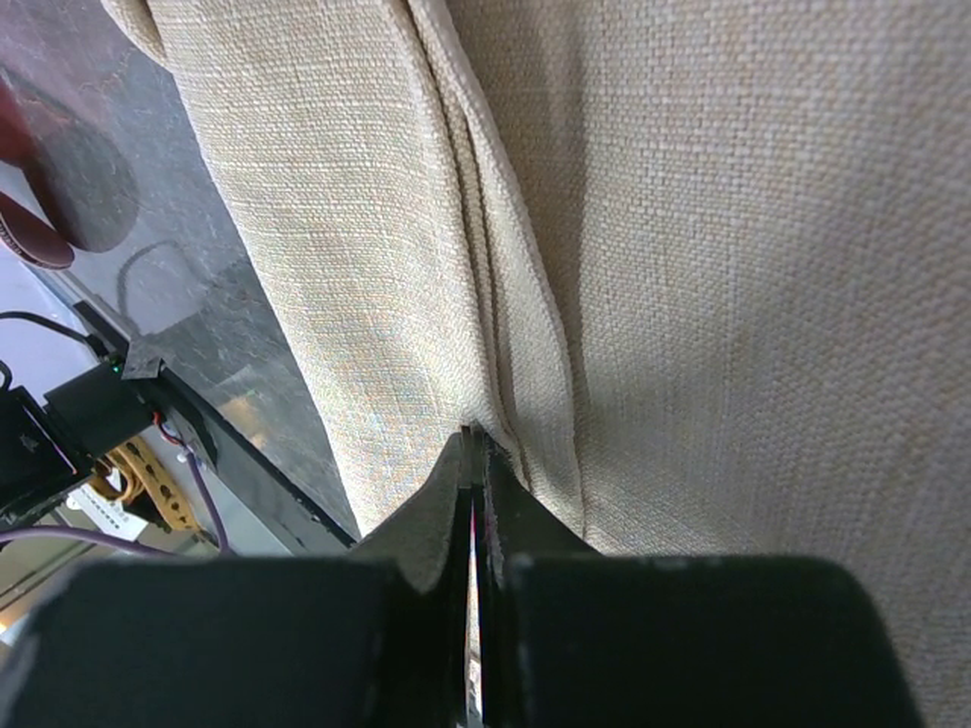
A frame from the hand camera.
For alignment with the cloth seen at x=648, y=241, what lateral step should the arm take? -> 2.5 cm to the right
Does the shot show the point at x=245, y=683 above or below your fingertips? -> below
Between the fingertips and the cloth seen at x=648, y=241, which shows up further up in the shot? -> the cloth seen at x=648, y=241
